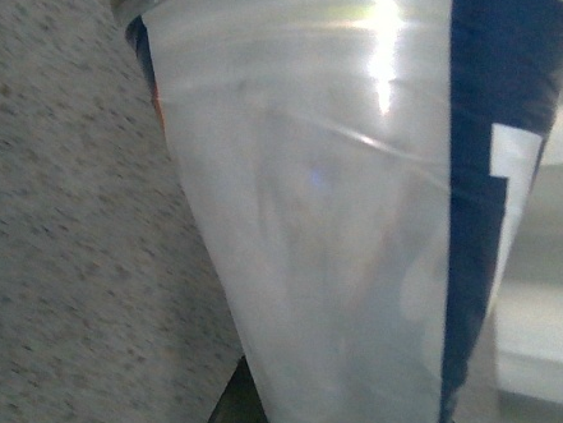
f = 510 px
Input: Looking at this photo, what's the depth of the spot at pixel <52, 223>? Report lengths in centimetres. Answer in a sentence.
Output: The spot at pixel <52, 223> lies at roughly 16.8 cm from the camera.
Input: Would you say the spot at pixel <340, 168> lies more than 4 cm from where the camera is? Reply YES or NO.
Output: YES.
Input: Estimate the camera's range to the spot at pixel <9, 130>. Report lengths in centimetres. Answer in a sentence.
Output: The camera sees the spot at pixel <9, 130> at a depth of 15.8 cm.
